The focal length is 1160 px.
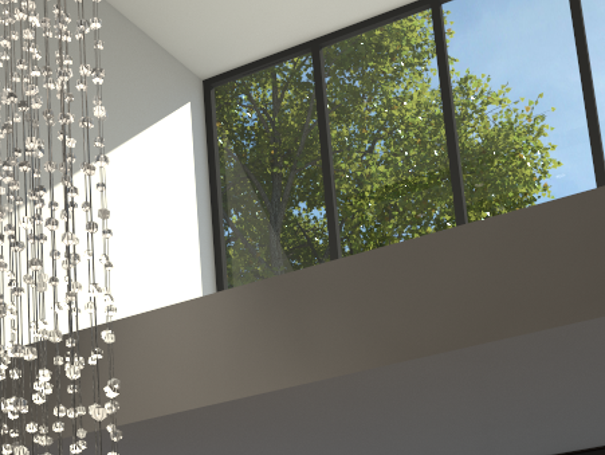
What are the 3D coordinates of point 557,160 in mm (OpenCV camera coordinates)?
(1522, -382, 7130)

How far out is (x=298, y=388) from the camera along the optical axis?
481 cm

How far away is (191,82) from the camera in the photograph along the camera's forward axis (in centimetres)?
844

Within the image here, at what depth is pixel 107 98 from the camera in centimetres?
737

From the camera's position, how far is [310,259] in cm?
772

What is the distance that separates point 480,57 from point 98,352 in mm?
4619

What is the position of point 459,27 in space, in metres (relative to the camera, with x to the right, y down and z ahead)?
(1.00, -1.24, 7.76)

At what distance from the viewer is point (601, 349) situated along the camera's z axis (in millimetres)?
4639

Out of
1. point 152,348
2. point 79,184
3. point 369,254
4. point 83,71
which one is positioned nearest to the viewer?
point 83,71

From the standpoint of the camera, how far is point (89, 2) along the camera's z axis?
7487mm

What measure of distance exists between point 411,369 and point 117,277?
8.91ft

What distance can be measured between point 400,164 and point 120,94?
1820 mm

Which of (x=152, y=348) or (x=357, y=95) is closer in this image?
(x=152, y=348)

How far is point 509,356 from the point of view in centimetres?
463

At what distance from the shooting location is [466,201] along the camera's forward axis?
24.0 ft

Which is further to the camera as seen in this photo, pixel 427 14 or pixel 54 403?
pixel 427 14

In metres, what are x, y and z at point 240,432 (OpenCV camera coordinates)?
(-0.29, 0.97, 5.42)

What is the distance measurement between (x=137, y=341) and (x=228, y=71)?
3658 millimetres

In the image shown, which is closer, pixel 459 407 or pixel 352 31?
pixel 459 407

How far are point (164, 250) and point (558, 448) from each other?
2794 mm

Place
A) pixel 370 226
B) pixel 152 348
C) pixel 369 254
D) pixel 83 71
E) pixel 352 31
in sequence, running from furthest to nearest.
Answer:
pixel 352 31 → pixel 370 226 → pixel 152 348 → pixel 369 254 → pixel 83 71

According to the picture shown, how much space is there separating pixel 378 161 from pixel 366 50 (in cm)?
81

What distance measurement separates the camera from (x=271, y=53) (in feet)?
27.5
